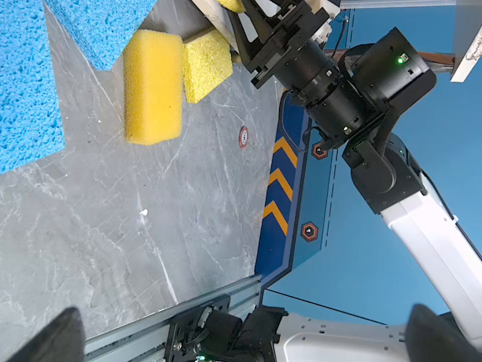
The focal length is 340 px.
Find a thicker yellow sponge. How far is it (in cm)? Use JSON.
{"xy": [206, 57], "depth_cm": 47.2}
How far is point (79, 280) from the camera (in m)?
0.325
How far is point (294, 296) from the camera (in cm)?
82.9
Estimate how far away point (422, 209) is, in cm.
34.8
